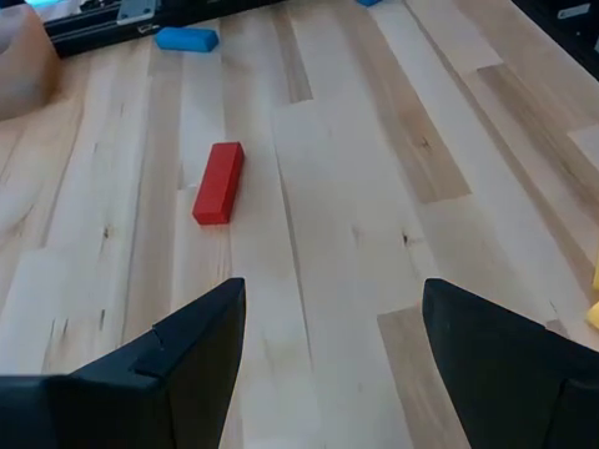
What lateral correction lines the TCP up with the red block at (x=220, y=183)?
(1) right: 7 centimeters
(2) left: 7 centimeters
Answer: 2
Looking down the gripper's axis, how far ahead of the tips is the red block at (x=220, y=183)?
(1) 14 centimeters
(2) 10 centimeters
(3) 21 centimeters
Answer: 3
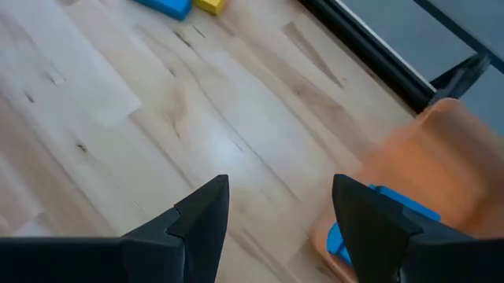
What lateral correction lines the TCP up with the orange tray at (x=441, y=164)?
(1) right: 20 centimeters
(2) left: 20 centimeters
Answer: 1
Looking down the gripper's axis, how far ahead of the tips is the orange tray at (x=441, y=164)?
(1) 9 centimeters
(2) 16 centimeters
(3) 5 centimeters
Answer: 2
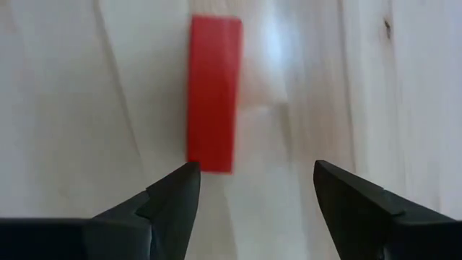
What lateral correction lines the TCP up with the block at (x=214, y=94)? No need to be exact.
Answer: Left: 2 centimeters.
